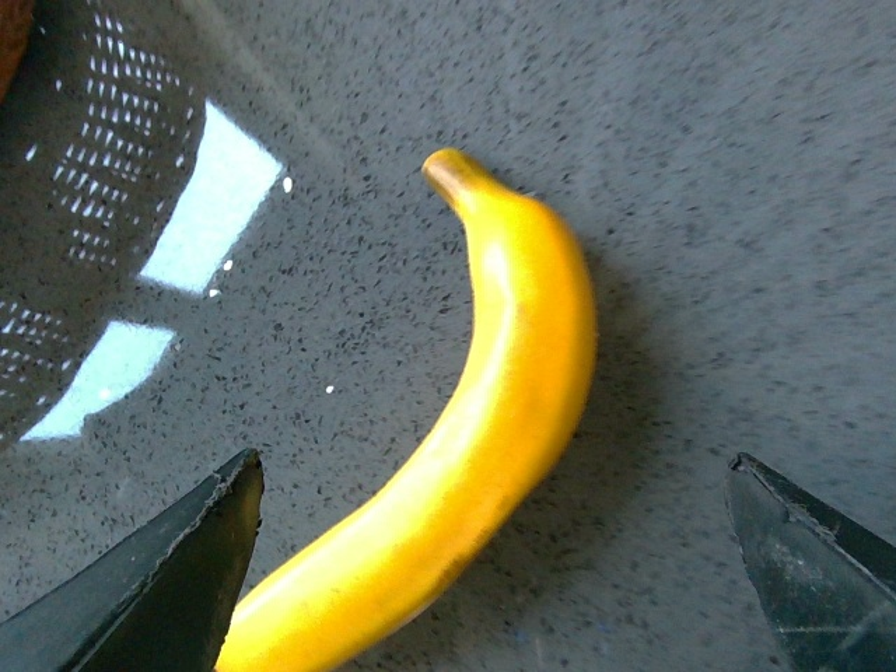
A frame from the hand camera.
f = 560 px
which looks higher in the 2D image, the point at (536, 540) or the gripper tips the gripper tips
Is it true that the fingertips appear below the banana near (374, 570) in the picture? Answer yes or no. no
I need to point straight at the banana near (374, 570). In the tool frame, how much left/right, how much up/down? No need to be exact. left by 3 centimetres and down by 6 centimetres
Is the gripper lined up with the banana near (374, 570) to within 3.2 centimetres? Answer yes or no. no
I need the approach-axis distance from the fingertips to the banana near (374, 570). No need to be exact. about 2 centimetres
